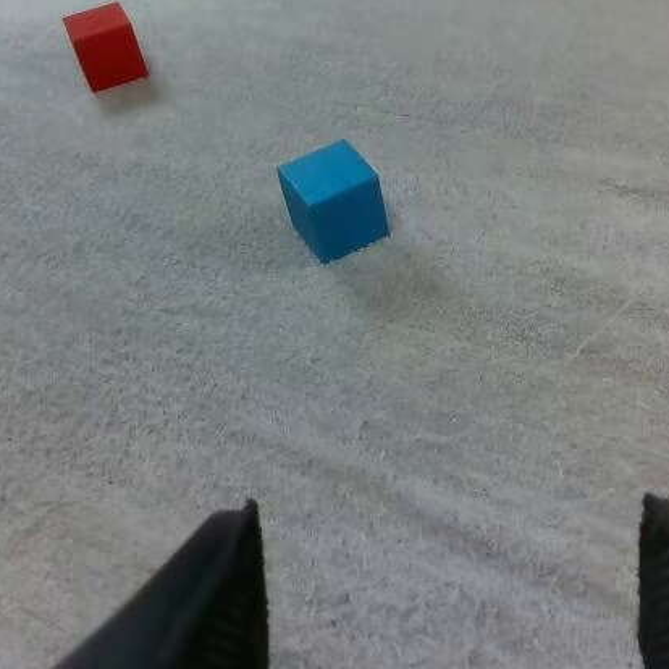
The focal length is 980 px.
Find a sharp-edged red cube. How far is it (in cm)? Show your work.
Pixel: (100, 31)
Edges: (92, 8), (119, 83)
Apparent span = sqrt((119 - 92)**2 + (83 - 8)**2) = 80 px
Real span ~ 5.2 cm
Depth = focal length * real span / apparent span = 980 * 5.2 / 80 = 63.7 cm
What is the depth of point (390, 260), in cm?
50.4
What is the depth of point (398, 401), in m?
0.432
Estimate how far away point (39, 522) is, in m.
0.408
